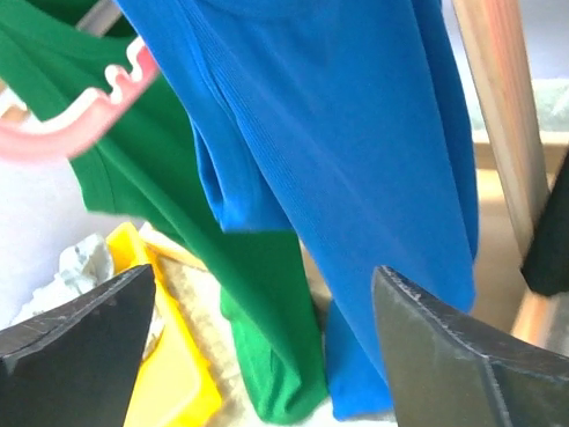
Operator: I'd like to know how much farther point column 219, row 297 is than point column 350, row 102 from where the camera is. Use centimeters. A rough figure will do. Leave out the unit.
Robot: 32
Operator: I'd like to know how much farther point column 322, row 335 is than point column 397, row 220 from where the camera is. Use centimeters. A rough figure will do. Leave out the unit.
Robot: 16
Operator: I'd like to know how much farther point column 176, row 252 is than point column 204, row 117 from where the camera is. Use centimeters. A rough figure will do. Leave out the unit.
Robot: 42
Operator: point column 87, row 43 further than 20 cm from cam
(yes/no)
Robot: Yes.
